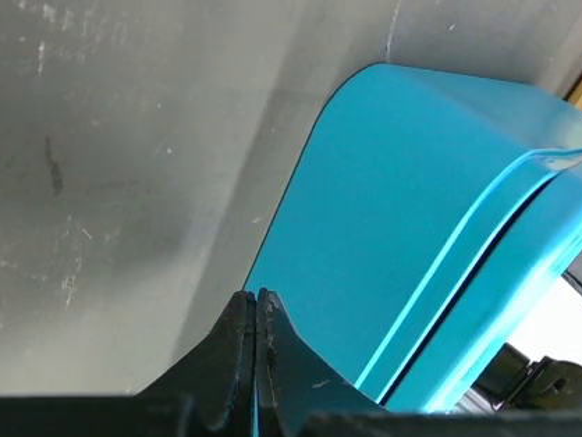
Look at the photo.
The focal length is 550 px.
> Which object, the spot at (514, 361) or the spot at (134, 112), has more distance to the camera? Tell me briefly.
The spot at (514, 361).
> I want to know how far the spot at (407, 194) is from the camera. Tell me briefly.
Roughly 5.6 inches from the viewpoint.
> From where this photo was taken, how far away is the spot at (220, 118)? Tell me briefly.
The camera is 5.2 inches from the spot at (220, 118).
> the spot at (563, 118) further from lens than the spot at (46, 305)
yes
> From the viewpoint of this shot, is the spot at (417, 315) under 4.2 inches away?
no
